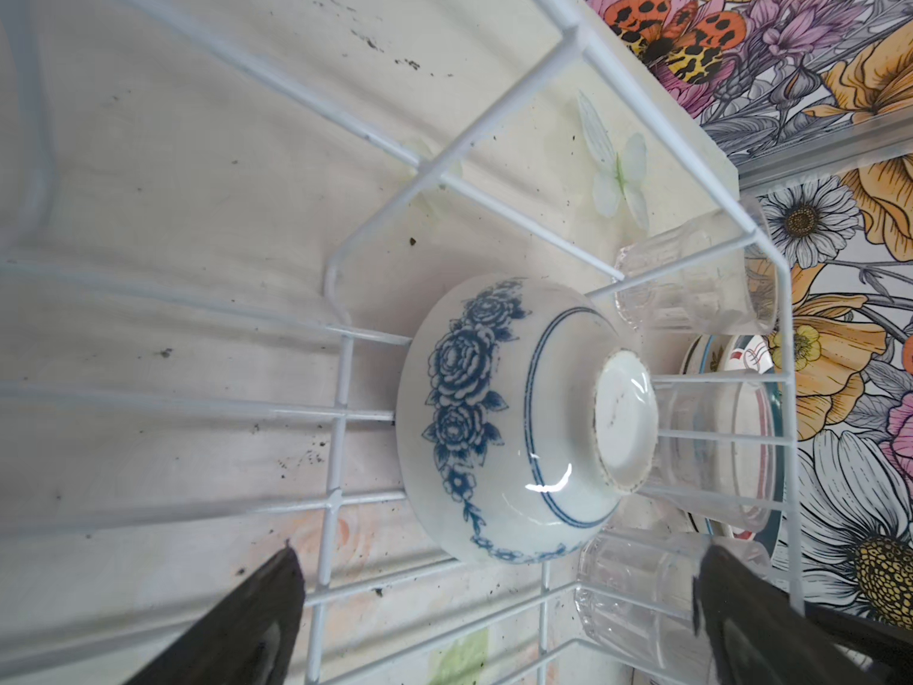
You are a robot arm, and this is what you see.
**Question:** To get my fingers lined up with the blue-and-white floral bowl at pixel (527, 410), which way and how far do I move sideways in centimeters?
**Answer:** 0.9 cm to the right.

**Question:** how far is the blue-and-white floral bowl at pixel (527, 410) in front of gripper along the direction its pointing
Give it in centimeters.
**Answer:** 3.8 cm.

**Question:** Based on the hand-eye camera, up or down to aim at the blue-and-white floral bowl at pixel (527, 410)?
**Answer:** Up.

